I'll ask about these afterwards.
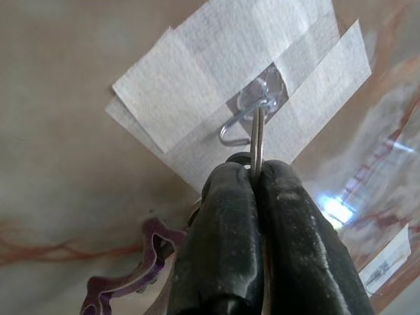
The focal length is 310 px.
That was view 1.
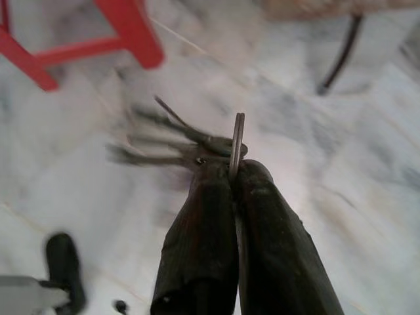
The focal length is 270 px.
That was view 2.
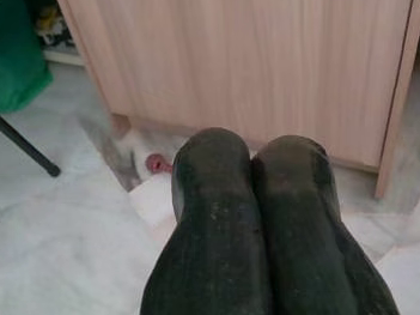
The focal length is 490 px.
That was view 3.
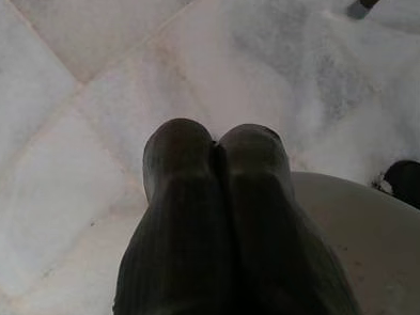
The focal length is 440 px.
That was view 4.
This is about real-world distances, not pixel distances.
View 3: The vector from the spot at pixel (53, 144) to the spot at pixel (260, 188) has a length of 1.098 m.
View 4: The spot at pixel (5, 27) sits 0.602 m from the camera.
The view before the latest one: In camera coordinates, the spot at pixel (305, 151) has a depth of 0.089 m.
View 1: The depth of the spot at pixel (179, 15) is 0.097 m.
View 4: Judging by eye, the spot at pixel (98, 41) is 0.615 m from the camera.
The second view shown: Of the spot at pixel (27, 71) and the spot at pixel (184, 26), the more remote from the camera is the spot at pixel (184, 26).
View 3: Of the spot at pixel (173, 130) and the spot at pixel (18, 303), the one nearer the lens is the spot at pixel (18, 303).
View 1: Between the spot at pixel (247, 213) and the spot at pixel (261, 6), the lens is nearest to the spot at pixel (247, 213).
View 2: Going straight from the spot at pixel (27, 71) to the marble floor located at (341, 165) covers 0.777 m.
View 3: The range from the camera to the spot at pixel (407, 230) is 0.859 m.
